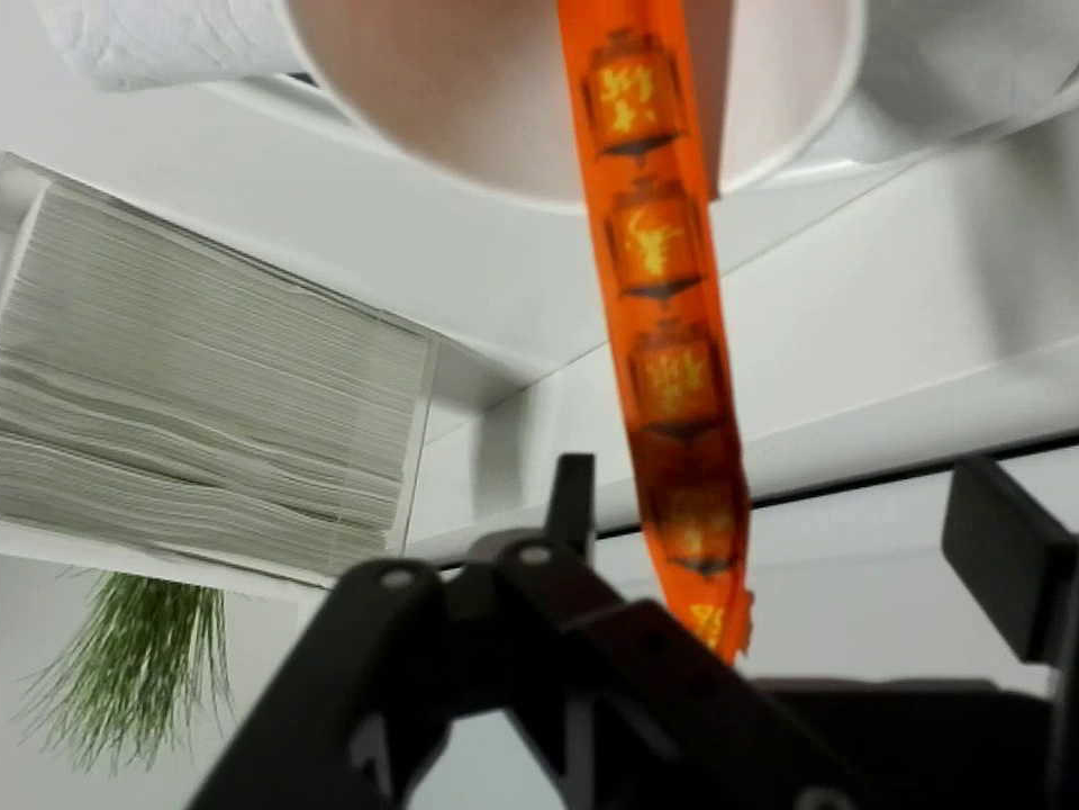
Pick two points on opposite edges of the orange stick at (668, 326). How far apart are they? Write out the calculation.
Physical span ~ 2.2 cm
Edges: (609, 335), (722, 319)
Apparent span = sqrt((722 - 609)**2 + (335 - 319)**2) = 114 px
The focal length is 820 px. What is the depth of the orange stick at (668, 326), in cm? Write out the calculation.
Depth = focal length * physical span / apparent span = 820 * 2.2 / 114 = 15.8 cm
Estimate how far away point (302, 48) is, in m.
0.14
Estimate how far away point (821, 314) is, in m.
0.40
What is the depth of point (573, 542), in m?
0.13
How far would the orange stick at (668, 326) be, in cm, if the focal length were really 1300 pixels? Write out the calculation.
Depth = focal length * physical span / apparent span = 1300 * 2.2 / 114 = 25.1 cm
